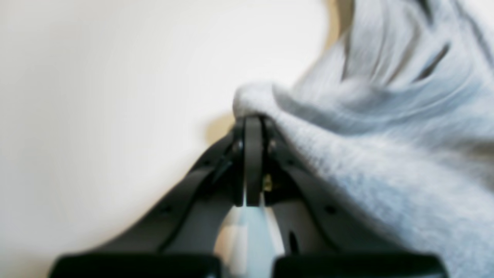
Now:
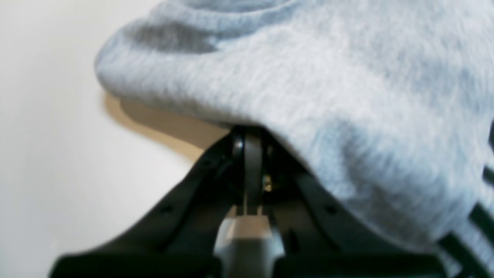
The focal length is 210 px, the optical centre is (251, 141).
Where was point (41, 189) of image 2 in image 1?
[116, 223]
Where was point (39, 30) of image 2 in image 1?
[139, 69]
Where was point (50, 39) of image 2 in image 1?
[149, 79]
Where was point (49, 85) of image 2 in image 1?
[141, 121]
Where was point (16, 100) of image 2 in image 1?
[104, 130]
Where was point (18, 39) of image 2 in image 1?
[116, 72]
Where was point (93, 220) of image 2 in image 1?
hidden
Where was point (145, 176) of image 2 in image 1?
[228, 229]
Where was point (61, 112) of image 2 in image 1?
[150, 150]
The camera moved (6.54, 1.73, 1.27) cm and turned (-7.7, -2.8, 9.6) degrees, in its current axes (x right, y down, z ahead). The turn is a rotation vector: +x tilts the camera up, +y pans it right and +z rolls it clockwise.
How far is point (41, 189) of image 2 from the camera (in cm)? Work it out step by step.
Same point in image 1: (116, 223)
Lens distortion: small
Without the rotation = (116, 223) rotated by (7.7, 2.8, -9.6) degrees = (148, 209)
Disparity in x = 148 - 41 = 107 px
Pixels from centre = 148 - 251 = -103 px
Depth = (focal length * move right - pixels from centre * move ahead) / disparity = (210 * 6.54 - (-103) * 1.27) / 107 = (1373.4 - (-130.81)) / 107 = 1504.21 / 107 = 14.1 cm
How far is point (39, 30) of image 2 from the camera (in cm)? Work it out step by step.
Same point in image 1: (139, 69)
Lens distortion: too large to triangulate
Estimated depth ~ 15.3 cm
